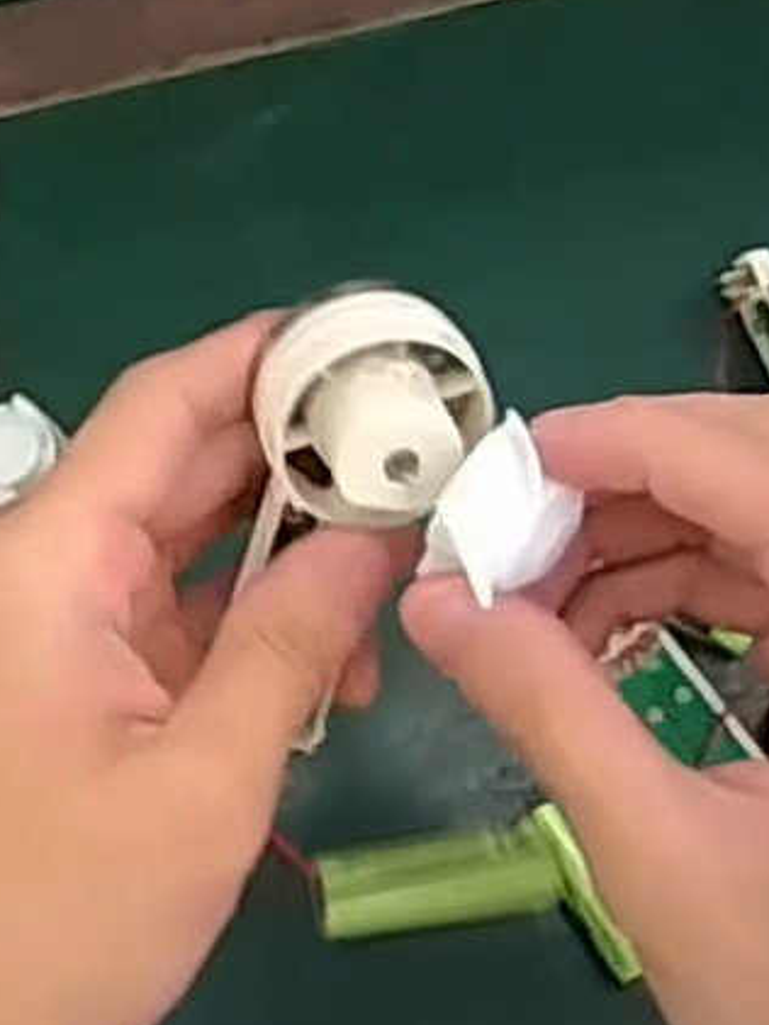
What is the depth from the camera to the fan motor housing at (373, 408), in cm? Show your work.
Edges: (252, 408), (496, 408)
Actual span across the view ≈ 4.2 cm
Span in the image = 496 - 252 = 244 px
Focal length ≈ 1650 px
Depth = focal length × actual span / span in the image = 1650 × 4.2 / 244 = 28.4 cm
